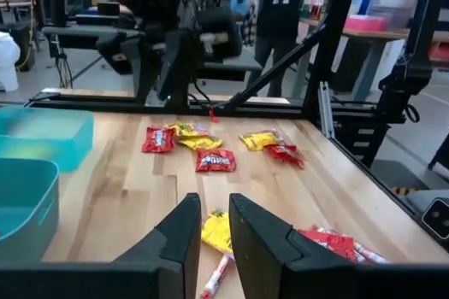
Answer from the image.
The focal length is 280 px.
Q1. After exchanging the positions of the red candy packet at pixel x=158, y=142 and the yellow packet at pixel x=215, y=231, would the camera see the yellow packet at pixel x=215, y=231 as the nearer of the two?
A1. No.

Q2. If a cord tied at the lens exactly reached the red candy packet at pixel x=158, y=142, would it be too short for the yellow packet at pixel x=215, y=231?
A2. No.

